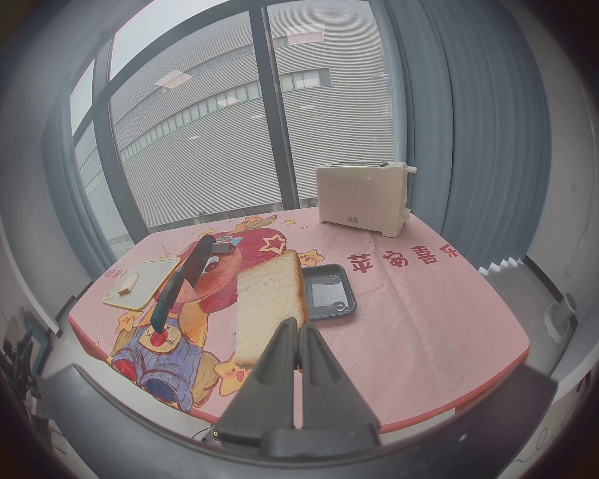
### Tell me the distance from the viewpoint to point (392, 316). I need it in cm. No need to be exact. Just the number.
19

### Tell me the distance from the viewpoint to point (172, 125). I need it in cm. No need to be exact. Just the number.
80

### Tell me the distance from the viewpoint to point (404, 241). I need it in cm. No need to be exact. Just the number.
33

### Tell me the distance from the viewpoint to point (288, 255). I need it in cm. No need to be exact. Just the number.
12

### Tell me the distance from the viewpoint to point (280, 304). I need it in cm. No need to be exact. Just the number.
10

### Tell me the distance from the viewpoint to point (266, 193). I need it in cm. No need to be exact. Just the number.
104

